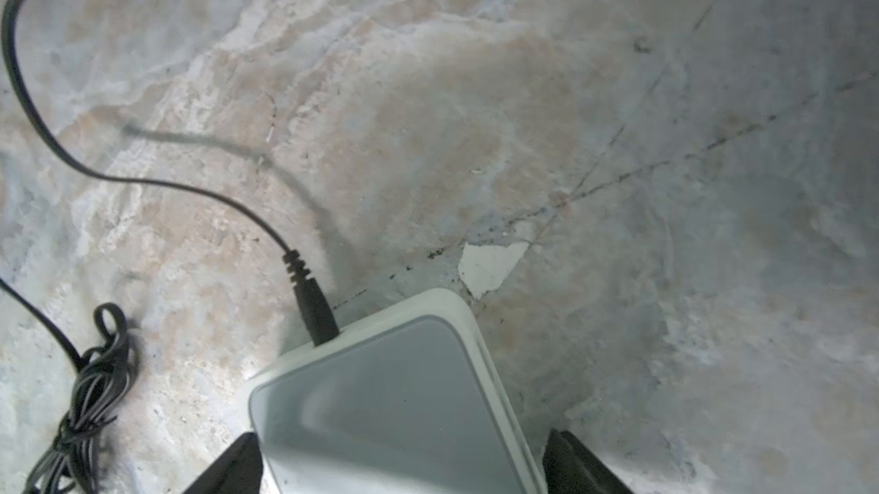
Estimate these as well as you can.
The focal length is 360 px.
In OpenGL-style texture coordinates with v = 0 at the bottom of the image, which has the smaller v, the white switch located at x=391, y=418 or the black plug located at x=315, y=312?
the white switch
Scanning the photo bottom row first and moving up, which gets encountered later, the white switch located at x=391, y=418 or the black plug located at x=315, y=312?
the black plug
